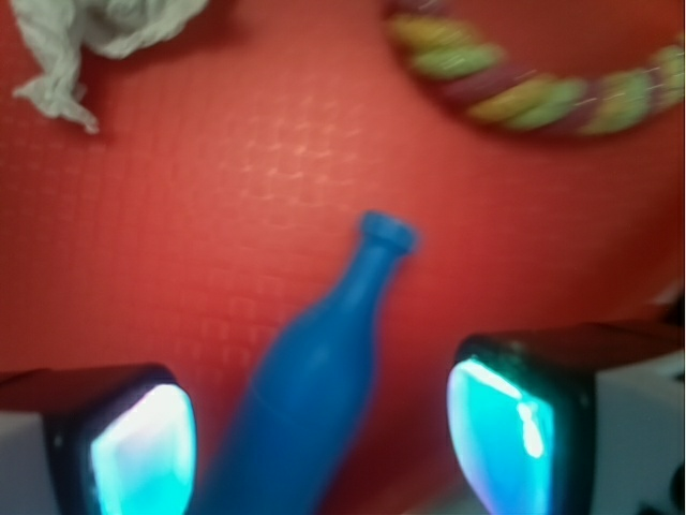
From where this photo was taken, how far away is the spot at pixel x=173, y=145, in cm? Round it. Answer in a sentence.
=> The z-distance from the camera to the spot at pixel x=173, y=145 is 12 cm.
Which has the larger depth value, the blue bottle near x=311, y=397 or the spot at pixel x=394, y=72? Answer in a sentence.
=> From the camera's viewpoint, the farther of the blue bottle near x=311, y=397 and the spot at pixel x=394, y=72 is the spot at pixel x=394, y=72.
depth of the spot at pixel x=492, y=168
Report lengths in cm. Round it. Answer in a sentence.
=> Along the camera's viewing axis, the spot at pixel x=492, y=168 is 12 cm out.
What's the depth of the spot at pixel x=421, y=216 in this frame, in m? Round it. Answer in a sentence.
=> The depth of the spot at pixel x=421, y=216 is 0.12 m.
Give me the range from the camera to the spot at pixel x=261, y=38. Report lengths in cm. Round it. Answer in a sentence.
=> Seen from the camera, the spot at pixel x=261, y=38 lies at a depth of 12 cm.
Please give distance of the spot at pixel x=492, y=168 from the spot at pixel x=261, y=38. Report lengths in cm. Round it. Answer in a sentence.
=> The spot at pixel x=492, y=168 and the spot at pixel x=261, y=38 sit about 9 cm from each other.
